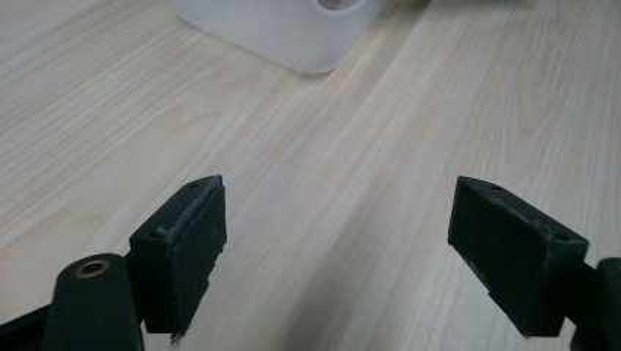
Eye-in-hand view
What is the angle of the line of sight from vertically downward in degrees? 31
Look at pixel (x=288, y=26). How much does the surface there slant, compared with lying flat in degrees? 84
